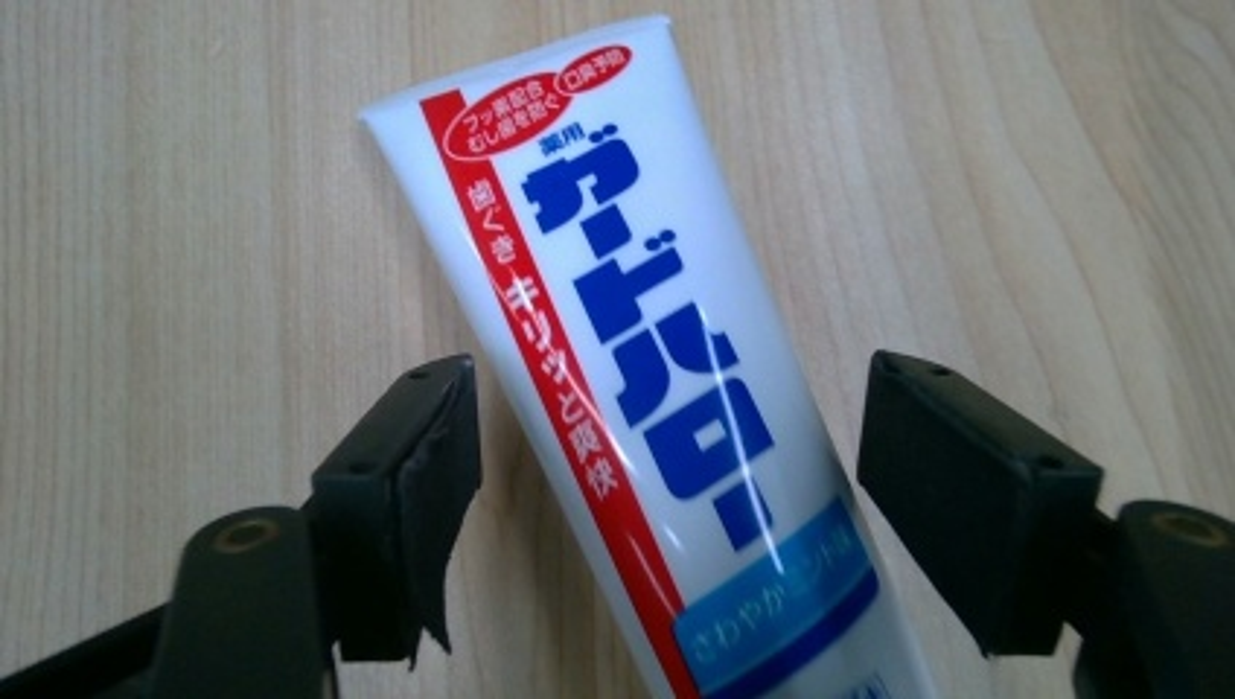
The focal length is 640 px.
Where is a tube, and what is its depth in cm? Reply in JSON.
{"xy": [642, 362], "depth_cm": 9.6}
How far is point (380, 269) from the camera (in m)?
0.122
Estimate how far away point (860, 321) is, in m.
0.127
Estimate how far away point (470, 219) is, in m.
0.107
